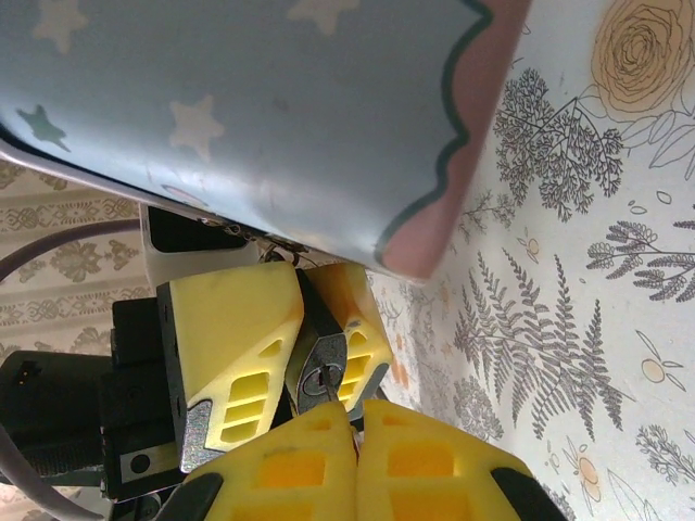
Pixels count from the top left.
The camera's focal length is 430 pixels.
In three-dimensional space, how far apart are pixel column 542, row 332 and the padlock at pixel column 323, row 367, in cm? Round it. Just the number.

14

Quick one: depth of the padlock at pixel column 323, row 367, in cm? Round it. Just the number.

11

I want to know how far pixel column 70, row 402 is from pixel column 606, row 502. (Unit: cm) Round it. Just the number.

24

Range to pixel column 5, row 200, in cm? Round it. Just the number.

62

